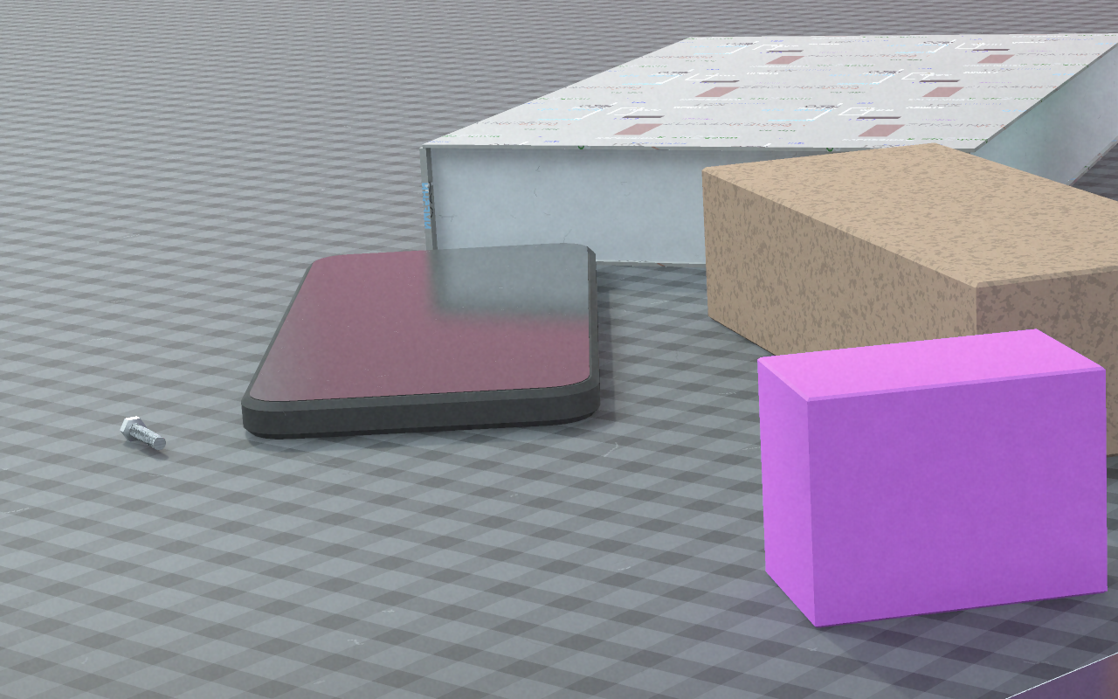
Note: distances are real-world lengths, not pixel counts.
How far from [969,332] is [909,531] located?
83mm

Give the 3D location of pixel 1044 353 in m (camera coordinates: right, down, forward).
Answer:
(0.080, 0.001, 0.428)

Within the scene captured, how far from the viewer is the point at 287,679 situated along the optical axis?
0.409 meters

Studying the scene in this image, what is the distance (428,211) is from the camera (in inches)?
28.40

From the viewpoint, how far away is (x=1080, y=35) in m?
0.864

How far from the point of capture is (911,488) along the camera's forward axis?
0.416m

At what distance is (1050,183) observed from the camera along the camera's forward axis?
58.0 cm

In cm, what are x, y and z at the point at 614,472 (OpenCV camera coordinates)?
(1.1, 2.4, 51.1)

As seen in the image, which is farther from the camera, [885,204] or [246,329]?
[246,329]

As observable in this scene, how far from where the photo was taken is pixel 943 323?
0.501 meters

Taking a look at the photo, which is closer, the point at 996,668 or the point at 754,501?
the point at 996,668

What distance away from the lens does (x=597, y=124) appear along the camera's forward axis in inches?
28.91

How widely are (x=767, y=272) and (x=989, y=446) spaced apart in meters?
0.180

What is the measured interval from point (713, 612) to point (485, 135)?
12.51 inches

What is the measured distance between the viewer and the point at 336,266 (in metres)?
0.683

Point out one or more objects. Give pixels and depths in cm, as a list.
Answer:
- bolt (141, 433): 54.8 cm
- block (934, 476): 41.6 cm

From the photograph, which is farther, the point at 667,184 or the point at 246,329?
the point at 667,184

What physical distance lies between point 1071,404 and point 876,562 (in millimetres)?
40
